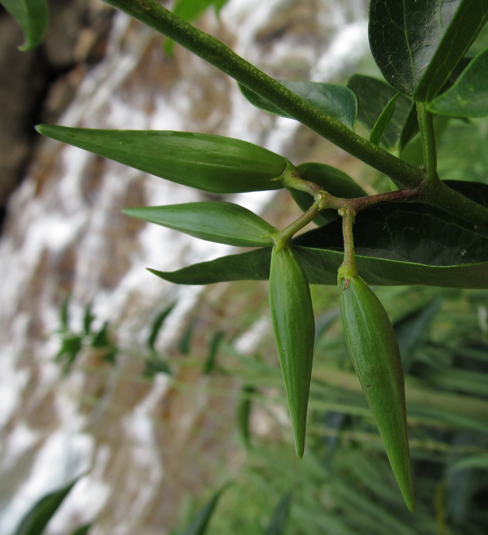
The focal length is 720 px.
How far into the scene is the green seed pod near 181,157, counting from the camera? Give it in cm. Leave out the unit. 16.4
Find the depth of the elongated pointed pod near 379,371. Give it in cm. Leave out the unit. 15.3
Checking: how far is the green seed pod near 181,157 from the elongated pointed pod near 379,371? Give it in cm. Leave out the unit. 6.5
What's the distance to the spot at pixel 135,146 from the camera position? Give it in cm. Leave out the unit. 16.1
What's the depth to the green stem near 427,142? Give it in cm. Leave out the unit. 16.2
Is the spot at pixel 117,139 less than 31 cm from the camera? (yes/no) Yes
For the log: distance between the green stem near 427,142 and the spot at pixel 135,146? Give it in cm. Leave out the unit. 6.6
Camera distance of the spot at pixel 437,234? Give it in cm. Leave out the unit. 18.4
